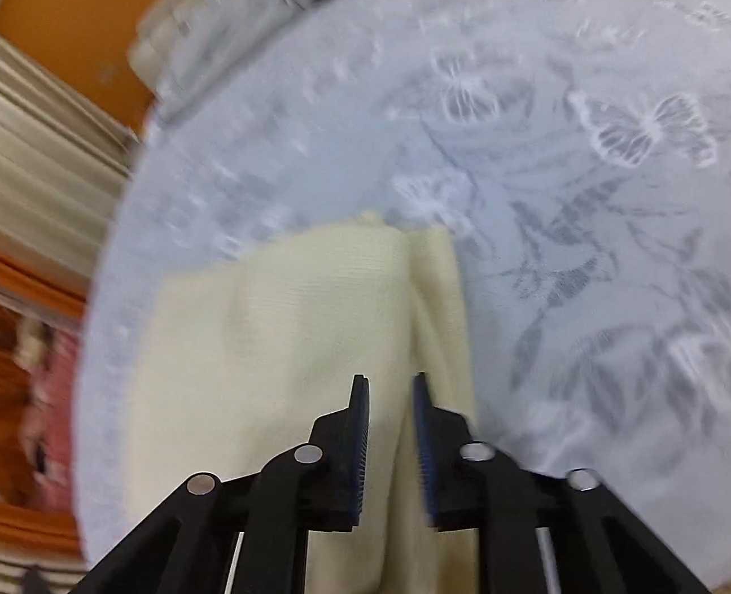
The spot at column 562, row 387 lies at roughly 15.1 cm from the camera.
The distance between the lens and the spot at column 138, row 234 is 62.4 cm.
Comparing the spot at column 416, row 40 and the spot at column 556, row 304, the more distant object is the spot at column 416, row 40.
Of the two, the spot at column 232, row 86 and the spot at column 568, row 153, the farther is the spot at column 232, row 86.
The range from the camera to the spot at column 486, row 46 is 28.1 cm.
